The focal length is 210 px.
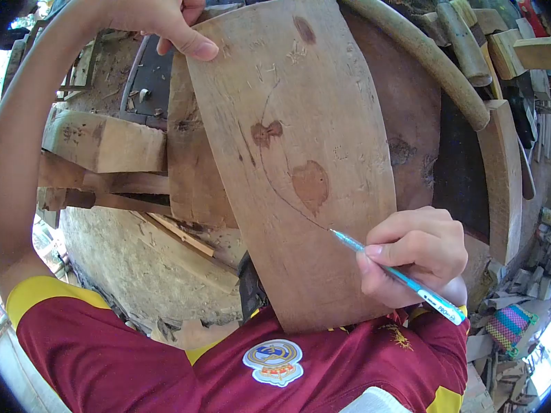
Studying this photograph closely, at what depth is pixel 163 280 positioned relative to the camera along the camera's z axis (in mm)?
1077

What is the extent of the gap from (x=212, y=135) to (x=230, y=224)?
82 millimetres

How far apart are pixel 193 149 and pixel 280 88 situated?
9.0cm

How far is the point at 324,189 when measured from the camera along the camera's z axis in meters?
0.165

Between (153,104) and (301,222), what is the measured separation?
19.6cm

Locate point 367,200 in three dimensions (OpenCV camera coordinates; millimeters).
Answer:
(77, -5, 165)

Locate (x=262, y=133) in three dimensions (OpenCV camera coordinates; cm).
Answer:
(-1.0, -5.5, 15.3)

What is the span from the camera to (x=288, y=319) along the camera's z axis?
215mm

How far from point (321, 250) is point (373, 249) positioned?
0.052 m

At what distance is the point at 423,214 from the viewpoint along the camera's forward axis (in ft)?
0.419

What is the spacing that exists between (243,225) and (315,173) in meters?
0.074

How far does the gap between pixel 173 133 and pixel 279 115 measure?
96mm

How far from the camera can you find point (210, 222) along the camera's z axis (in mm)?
194

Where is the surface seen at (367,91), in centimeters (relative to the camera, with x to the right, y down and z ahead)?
(7.1, -9.0, 13.6)

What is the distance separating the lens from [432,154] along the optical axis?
0.156 m

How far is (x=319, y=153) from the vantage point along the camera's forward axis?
0.157 m

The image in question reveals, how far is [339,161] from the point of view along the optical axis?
6.19 inches

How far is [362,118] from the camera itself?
0.472 feet
